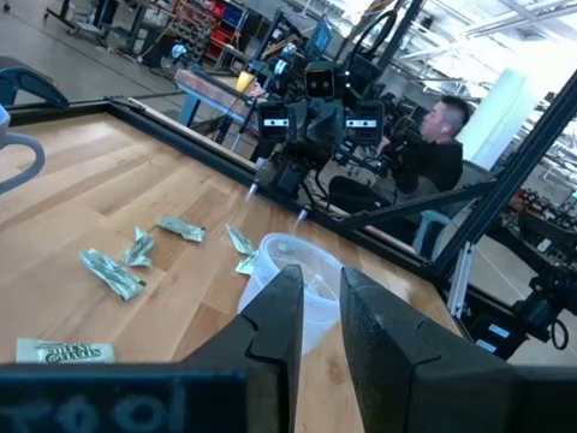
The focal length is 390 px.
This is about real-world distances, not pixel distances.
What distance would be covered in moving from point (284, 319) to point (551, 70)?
5.452m

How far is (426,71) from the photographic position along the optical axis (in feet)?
16.275

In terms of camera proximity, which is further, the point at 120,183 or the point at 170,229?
the point at 120,183

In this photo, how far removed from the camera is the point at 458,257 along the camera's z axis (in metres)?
0.790

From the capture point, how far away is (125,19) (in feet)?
16.246

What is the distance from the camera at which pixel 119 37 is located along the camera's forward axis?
196.50 inches

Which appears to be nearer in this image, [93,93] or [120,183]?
[120,183]

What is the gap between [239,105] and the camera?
1.844 meters

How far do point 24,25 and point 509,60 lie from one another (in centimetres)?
566.4

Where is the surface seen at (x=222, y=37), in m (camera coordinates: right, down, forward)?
(-0.769, -2.091, 4.571)

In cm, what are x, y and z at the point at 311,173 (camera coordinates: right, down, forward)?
(4.9, -8.9, 82.3)

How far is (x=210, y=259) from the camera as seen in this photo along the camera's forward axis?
46.0 cm

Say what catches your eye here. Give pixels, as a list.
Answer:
- person (439,137)

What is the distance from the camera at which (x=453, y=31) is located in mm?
4783

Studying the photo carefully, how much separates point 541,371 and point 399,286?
2.257 ft

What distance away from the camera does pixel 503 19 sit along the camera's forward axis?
4533 mm

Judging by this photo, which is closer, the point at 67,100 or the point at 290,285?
the point at 290,285

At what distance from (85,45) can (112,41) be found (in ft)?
1.222
